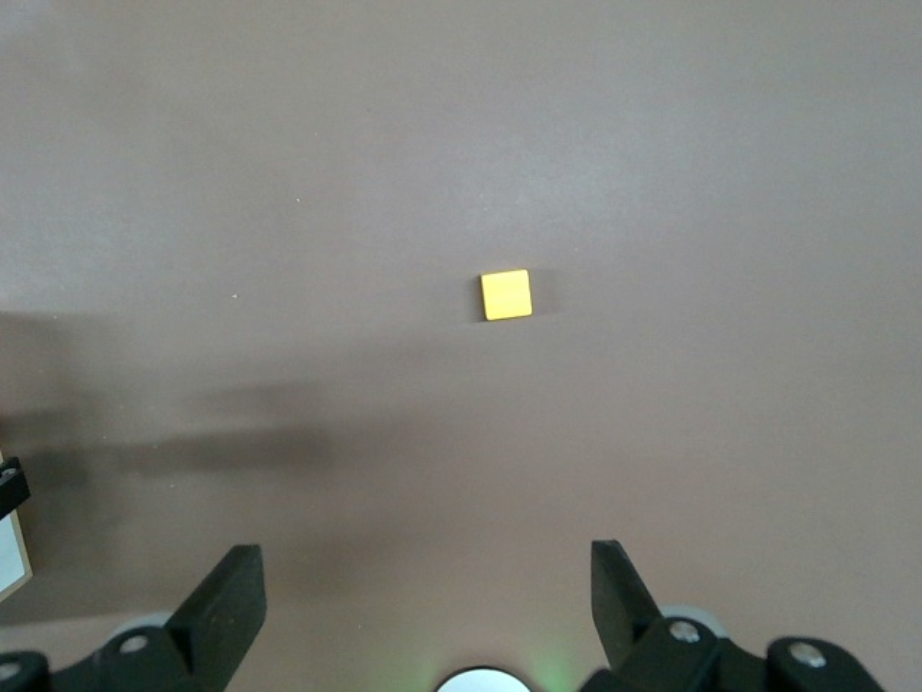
Planning a pinch grasp on the small yellow cube at [507, 289]: how wide is it?
[1] 7.3 centimetres [2] 5.0 centimetres [3] 3.5 centimetres [4] 2.4 centimetres
2
What's the depth of the small yellow cube at [507, 289] in this frame?
[1] 123.6 centimetres [2] 63.0 centimetres
2
